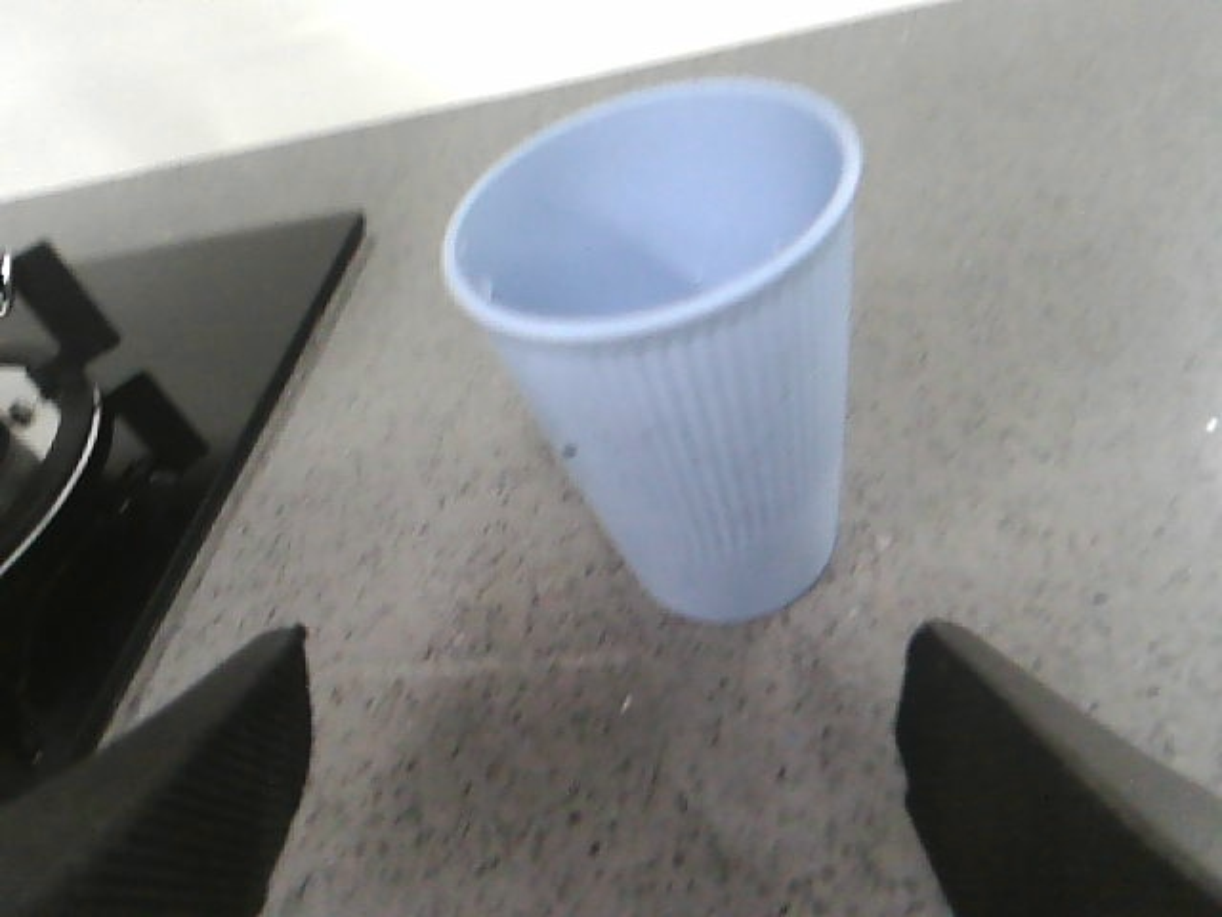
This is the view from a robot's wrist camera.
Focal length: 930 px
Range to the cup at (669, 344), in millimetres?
about 160 millimetres
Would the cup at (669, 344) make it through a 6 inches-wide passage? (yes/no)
yes
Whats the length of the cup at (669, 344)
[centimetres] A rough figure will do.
about 11 centimetres
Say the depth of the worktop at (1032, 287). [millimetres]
about 295 millimetres
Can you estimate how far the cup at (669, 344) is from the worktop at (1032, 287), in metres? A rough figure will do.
about 0.18 metres
